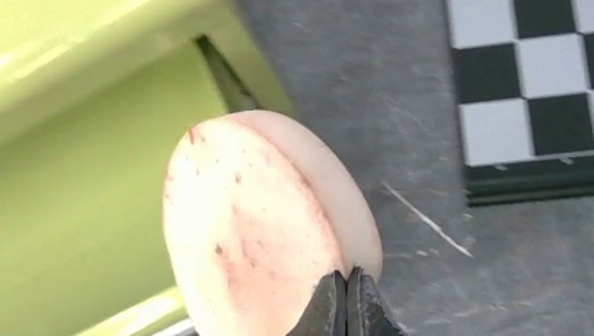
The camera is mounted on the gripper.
what depth is the surface at (559,335) at
Report lengths in mm. 337 millimetres.
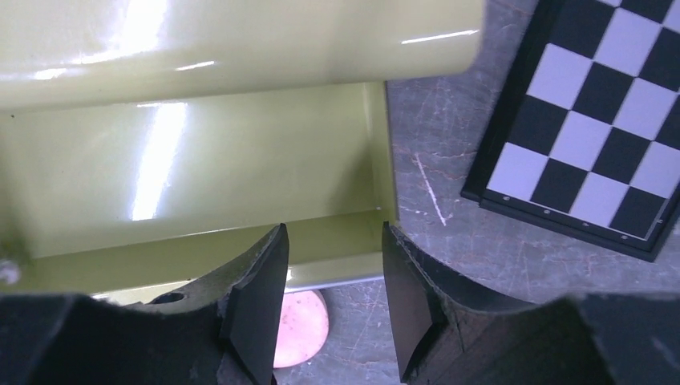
what depth is the surface at (553,95) at
Report lengths in mm. 244 millimetres.
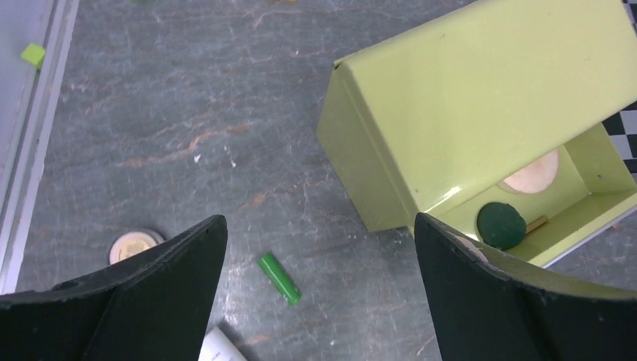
what depth is the surface at (177,50) at
Report lengths in mm. 448 millimetres.
